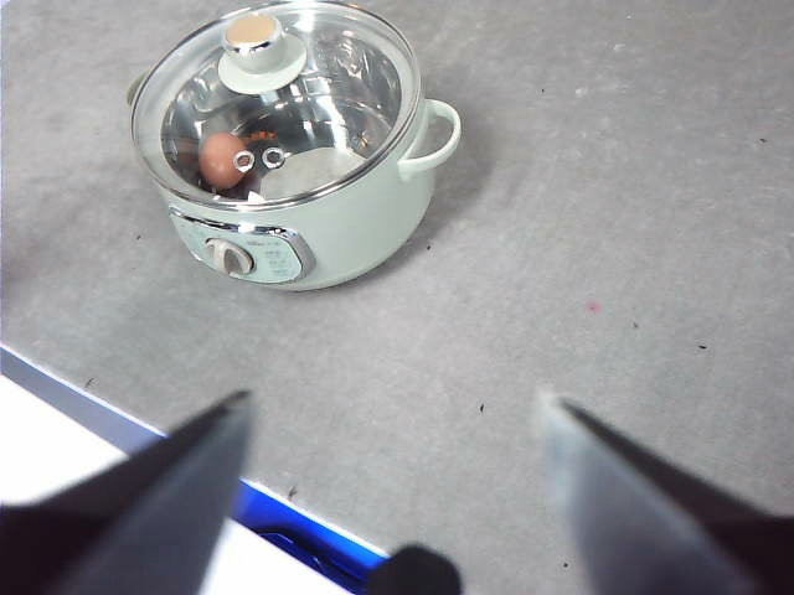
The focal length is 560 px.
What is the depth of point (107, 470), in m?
0.086
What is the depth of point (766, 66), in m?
0.590
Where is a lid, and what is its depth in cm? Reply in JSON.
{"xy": [279, 104], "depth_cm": 52.8}
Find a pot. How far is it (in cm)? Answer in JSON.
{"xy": [336, 237], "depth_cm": 44.0}
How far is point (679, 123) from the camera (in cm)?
56.6
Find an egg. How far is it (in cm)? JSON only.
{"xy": [221, 160], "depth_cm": 49.3}
